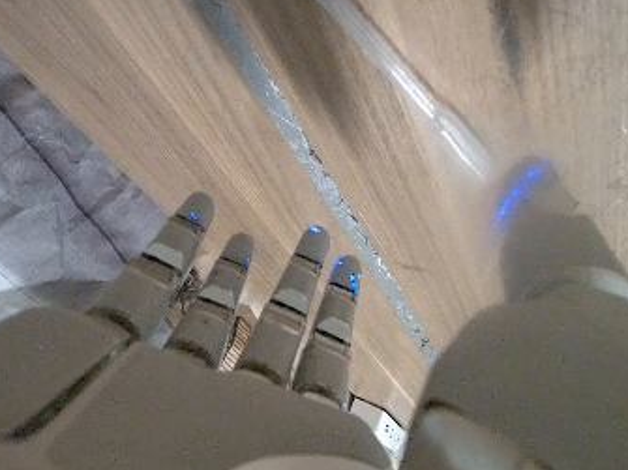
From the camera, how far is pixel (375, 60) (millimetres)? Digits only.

184

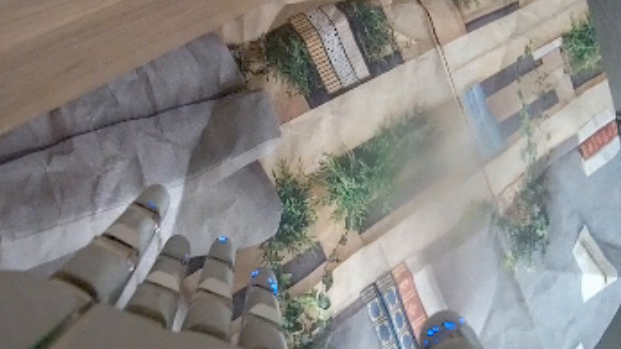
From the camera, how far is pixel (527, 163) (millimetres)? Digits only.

847

